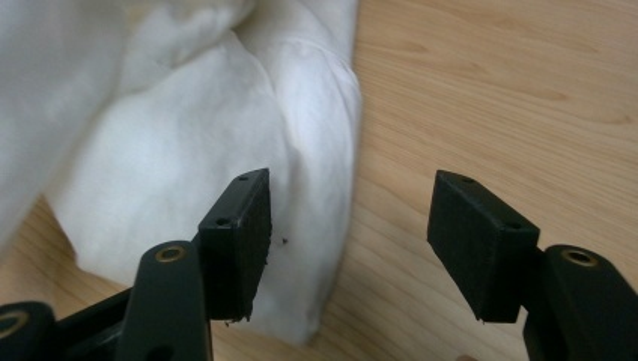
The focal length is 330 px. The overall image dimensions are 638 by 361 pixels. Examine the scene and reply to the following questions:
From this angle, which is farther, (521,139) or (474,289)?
(521,139)

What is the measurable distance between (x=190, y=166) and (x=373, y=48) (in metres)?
0.145

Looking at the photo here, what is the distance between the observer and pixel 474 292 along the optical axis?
7.6cm

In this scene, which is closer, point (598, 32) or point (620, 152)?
point (620, 152)

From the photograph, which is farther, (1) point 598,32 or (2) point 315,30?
(1) point 598,32

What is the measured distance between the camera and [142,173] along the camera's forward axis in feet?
0.428

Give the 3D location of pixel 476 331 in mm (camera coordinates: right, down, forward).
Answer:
(58, 56, 120)

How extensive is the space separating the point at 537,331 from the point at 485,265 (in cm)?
1.5

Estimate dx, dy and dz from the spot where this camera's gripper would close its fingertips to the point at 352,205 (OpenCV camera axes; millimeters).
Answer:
(7, 5, 36)

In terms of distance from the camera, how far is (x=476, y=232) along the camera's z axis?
0.076 m

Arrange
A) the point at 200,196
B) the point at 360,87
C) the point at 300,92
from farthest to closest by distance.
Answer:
the point at 360,87 > the point at 300,92 > the point at 200,196

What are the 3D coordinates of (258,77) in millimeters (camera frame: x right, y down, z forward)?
(-32, -54, 172)

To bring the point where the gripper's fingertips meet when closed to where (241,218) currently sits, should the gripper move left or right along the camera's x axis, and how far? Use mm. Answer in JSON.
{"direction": "left", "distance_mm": 26}

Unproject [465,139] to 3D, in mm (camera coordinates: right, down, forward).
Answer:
(76, -21, 169)

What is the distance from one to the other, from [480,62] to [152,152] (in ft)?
0.636

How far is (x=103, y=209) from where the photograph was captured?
0.127 meters

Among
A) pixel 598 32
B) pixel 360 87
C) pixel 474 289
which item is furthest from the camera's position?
pixel 598 32

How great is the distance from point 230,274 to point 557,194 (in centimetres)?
15.3

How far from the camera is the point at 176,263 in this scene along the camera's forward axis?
6.3 cm

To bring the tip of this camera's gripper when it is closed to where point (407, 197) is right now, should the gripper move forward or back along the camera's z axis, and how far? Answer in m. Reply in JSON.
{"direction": "forward", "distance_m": 0.038}

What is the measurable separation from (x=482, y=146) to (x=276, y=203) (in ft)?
0.371

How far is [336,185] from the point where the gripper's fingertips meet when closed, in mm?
19

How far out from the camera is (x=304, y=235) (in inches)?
4.46

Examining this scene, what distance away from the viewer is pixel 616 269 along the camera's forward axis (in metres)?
0.062

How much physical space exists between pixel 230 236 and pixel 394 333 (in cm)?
8.2

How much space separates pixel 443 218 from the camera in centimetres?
9.1

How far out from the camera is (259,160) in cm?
13.1
